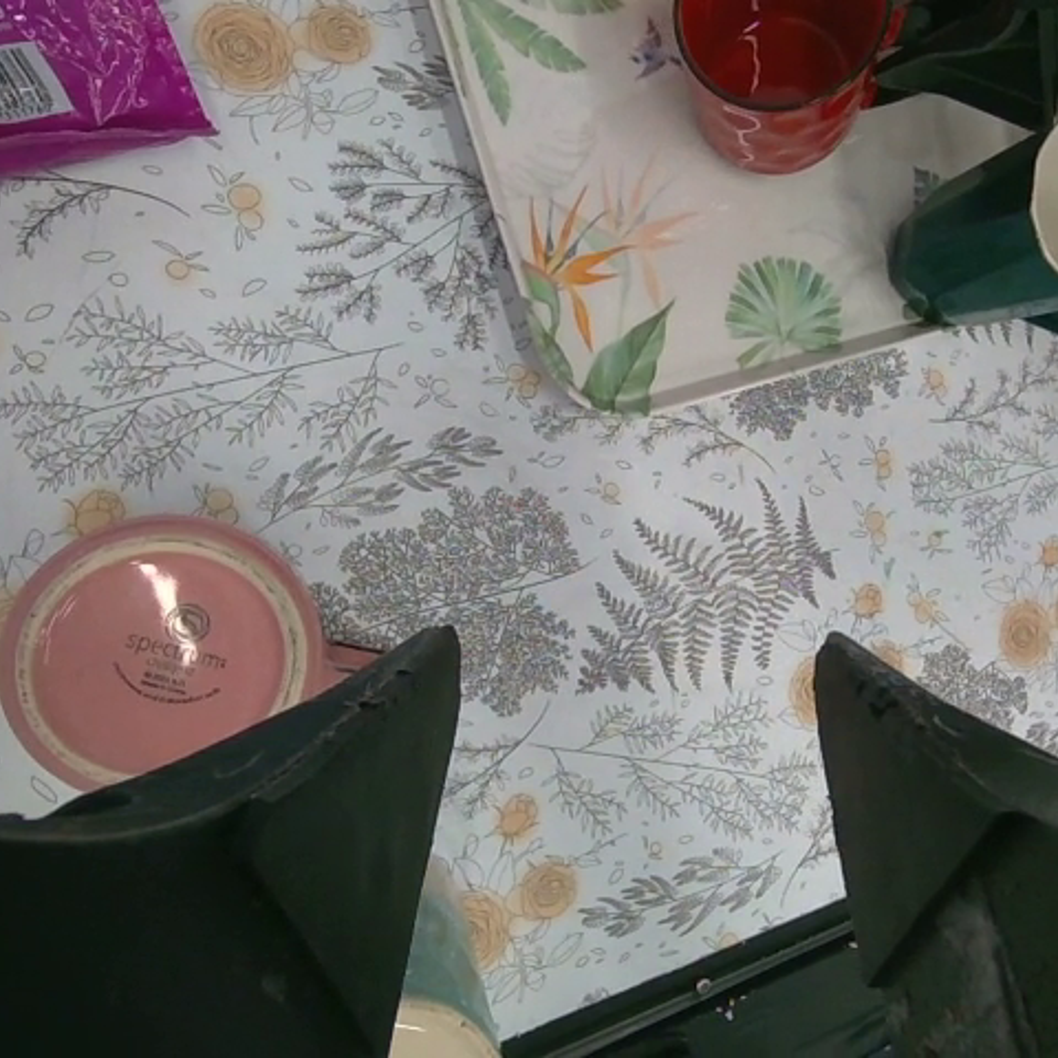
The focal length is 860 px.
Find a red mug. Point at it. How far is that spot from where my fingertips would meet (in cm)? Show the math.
Where the fingertips would meet: at (631, 649), depth ~ 14.9 cm
Red mug: at (779, 67), depth ~ 41.5 cm
Ahead = object depth - fingertip depth = 41.5 - 14.9 = 26.6 cm
Right of the fingertips ~ 6.9 cm
Down from the fingertips ~ -24.8 cm
Total distance = sqrt(ahead**2 + right**2 + down**2) = sqrt(26.6**2 + 6.9**2 + (-24.8)**2) = 37.0 cm
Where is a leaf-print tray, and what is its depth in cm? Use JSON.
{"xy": [686, 276], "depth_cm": 43.7}
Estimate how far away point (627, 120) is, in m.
0.426
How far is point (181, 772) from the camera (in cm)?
8.4
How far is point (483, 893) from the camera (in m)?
0.395
